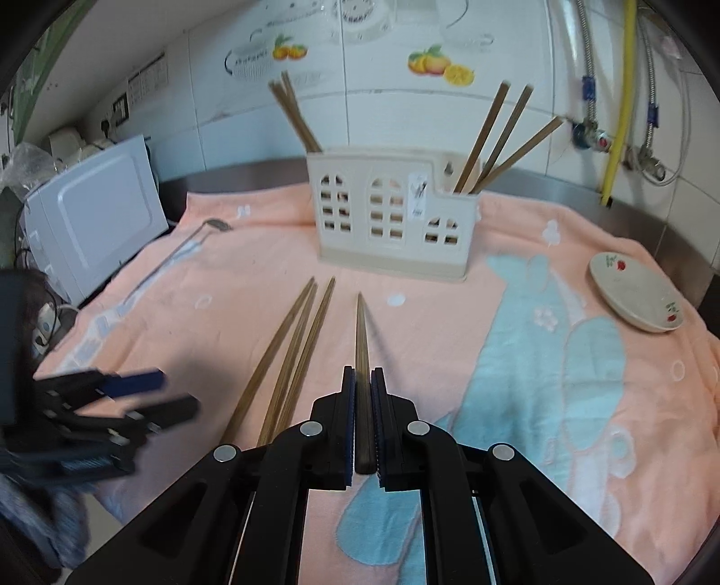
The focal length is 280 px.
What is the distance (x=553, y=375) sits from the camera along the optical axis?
0.201 meters

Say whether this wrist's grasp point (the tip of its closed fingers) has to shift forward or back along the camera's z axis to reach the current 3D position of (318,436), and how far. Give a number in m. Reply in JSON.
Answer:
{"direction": "back", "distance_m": 0.059}

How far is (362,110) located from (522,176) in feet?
0.886

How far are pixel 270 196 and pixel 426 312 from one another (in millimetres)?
358

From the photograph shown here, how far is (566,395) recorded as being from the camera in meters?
0.182

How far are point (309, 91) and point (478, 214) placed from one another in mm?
342

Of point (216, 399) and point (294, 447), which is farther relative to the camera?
point (216, 399)

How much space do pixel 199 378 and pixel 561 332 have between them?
1.214 feet

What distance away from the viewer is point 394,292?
30.6cm

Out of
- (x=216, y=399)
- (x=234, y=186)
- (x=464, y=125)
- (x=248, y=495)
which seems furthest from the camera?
(x=234, y=186)

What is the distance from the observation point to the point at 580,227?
0.329 m

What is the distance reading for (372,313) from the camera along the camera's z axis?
28.1 cm

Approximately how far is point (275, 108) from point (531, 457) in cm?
57.8

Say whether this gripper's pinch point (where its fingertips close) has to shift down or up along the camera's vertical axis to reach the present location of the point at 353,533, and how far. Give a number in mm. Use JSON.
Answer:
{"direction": "down", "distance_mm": 103}

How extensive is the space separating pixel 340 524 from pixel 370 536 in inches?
0.81

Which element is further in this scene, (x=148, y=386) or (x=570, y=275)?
(x=570, y=275)

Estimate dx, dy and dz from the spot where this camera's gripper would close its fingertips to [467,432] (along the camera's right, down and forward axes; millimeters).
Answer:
(78, 56, 47)

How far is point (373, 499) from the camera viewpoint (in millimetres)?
145

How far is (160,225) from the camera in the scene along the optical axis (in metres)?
0.489

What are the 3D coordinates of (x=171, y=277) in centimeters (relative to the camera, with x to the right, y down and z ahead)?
(-28.3, -4.3, 34.8)

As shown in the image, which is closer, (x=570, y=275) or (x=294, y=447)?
(x=294, y=447)

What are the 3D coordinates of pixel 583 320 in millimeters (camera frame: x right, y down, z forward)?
(266, 17, 249)

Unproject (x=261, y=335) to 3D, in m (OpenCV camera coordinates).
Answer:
(-0.096, 0.030, 0.261)

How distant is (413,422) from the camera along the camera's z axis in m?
0.077

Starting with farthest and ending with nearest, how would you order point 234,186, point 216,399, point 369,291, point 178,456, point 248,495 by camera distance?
point 234,186
point 369,291
point 216,399
point 178,456
point 248,495

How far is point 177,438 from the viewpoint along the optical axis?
17.2cm

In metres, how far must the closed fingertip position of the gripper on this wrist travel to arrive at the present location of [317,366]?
0.110
